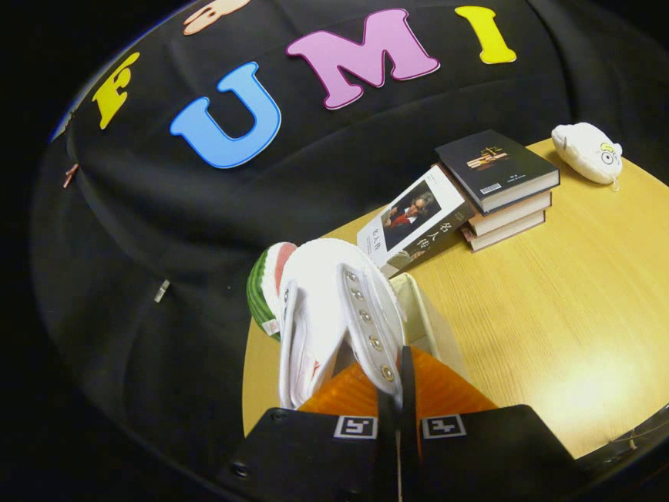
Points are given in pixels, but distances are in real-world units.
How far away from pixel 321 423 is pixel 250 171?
76.5cm

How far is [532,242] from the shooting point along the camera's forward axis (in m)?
0.354

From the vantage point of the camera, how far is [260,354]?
58.5 centimetres

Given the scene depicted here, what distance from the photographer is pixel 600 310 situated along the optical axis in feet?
0.658

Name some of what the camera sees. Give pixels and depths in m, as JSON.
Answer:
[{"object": "bench", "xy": [578, 303], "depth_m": 0.235}]

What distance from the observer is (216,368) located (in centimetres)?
78.7

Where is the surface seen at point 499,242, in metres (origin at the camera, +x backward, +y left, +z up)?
(-0.401, -0.304, 0.019)

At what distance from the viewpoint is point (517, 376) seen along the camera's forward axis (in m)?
0.238

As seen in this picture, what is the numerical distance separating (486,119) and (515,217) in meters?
0.495

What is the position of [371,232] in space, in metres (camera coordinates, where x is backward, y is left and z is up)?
(-0.564, -0.081, 0.048)

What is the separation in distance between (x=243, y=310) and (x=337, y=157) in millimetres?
794

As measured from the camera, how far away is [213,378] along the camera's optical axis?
0.747 m

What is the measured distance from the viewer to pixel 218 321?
95.5cm

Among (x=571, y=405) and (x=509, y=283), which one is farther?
(x=509, y=283)

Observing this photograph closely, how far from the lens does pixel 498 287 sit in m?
0.349

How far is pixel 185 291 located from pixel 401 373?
3.421ft

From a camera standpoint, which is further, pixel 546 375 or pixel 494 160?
pixel 494 160

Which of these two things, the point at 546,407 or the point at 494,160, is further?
the point at 494,160
